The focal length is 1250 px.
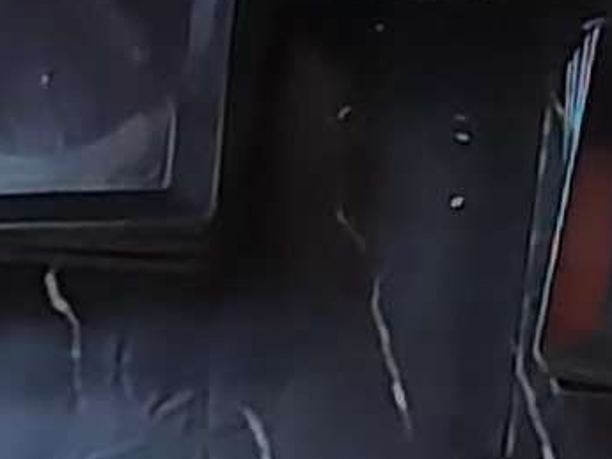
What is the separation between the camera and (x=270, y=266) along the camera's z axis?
646 millimetres

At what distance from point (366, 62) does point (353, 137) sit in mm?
51

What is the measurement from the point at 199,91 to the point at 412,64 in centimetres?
13.6

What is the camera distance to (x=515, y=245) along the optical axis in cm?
63.1

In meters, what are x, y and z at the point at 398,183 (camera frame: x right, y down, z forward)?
(0.049, -0.024, 0.661)

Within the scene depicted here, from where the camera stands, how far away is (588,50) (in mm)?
640

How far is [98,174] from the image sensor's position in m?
0.627

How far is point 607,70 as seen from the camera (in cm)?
63.4

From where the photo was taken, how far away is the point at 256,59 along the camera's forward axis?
2.135 ft

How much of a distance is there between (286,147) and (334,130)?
28 mm

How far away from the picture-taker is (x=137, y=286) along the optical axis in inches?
25.53

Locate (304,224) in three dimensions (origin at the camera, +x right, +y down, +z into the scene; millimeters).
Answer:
(-1, -3, 657)

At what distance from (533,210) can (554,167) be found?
27mm

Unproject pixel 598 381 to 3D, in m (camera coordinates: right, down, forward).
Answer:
(0.134, 0.070, 0.566)

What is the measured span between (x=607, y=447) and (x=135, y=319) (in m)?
0.239

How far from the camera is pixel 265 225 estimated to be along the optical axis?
0.657 metres

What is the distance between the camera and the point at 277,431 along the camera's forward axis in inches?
23.75

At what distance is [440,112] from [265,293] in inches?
5.47
